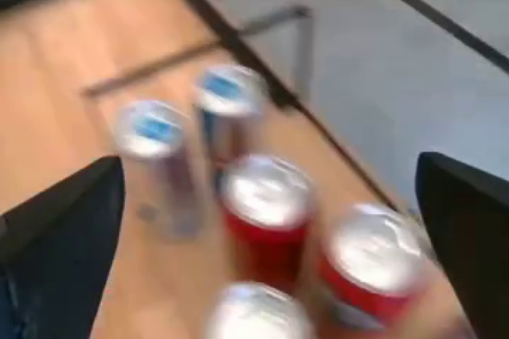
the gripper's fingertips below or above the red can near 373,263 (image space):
above
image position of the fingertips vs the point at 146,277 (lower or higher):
higher
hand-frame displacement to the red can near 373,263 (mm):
73 right, 121 down, 120 forward
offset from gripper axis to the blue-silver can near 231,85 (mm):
8 left, 52 down
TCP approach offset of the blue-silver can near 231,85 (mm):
234
